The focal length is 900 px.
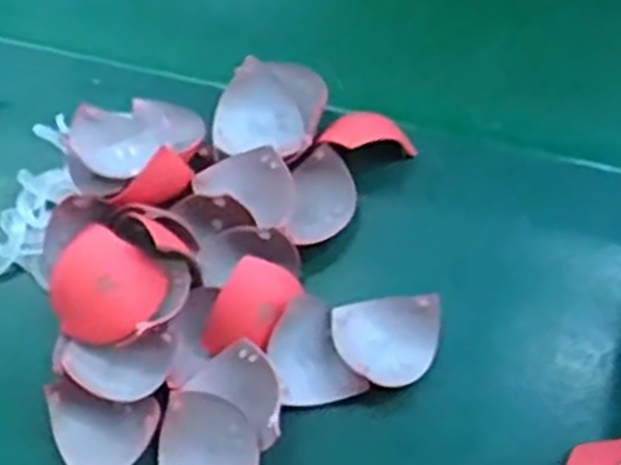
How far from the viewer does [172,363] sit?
502 mm

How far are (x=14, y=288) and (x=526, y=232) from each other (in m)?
0.308

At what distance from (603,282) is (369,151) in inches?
6.24

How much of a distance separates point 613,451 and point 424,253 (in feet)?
0.506

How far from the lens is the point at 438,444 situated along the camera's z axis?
0.490 m

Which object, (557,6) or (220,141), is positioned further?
(557,6)

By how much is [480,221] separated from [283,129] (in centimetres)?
13.4

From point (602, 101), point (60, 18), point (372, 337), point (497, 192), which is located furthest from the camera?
point (602, 101)

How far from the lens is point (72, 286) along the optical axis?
0.510 m

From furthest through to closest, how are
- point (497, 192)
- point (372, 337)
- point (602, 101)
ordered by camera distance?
point (602, 101) → point (497, 192) → point (372, 337)

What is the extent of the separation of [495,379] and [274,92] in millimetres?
218

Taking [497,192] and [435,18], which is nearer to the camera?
[497,192]

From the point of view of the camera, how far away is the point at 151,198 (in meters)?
0.507

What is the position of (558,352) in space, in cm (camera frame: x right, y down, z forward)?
(14.2, 6.9, 51.2)

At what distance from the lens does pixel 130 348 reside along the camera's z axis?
1.645ft

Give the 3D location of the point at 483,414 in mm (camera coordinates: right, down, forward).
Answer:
(96, 101, 498)

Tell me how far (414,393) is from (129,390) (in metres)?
0.156

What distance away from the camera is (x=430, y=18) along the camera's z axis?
980 millimetres

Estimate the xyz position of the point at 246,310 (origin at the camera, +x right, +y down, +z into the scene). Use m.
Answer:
(-0.035, 0.043, 0.497)

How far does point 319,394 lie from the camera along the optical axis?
0.498 m

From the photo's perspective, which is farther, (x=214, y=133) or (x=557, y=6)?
(x=557, y=6)

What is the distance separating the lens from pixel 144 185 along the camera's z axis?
504 millimetres

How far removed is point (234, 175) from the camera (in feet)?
1.736
